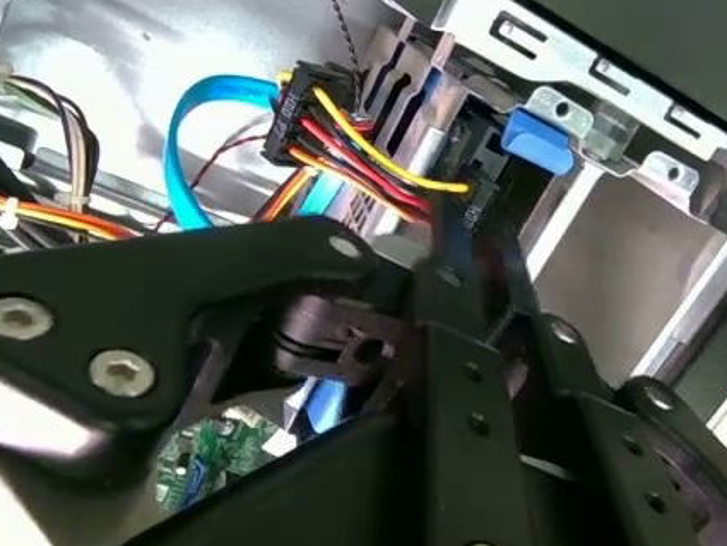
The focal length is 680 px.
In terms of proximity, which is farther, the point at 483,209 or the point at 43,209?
the point at 43,209

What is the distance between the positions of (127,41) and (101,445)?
253 mm

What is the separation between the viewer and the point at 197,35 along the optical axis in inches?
11.25

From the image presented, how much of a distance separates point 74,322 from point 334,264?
45 mm

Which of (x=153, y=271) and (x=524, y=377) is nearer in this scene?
(x=153, y=271)

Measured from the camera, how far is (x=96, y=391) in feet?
0.223

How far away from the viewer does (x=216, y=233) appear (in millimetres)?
101

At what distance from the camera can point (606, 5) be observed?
131mm

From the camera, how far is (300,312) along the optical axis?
10.6cm

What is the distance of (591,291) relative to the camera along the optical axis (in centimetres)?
24.7

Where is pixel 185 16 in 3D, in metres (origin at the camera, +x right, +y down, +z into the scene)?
(-0.072, -0.104, 0.282)

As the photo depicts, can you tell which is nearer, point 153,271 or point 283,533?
point 283,533

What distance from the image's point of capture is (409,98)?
0.203m

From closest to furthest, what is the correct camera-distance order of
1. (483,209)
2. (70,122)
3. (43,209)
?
(483,209), (43,209), (70,122)

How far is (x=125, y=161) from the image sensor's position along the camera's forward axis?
30.6cm

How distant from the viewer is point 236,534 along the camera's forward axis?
0.214ft

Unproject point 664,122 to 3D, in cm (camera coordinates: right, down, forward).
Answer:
(6.8, -3.4, 14.7)

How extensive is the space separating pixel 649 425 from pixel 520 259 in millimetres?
48

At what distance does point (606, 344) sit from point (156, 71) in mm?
211

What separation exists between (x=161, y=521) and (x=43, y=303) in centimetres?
2.6

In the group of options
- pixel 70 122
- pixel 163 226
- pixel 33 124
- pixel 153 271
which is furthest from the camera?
pixel 163 226

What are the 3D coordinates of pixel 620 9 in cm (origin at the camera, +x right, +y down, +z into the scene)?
(5.1, -5.3, 13.2)
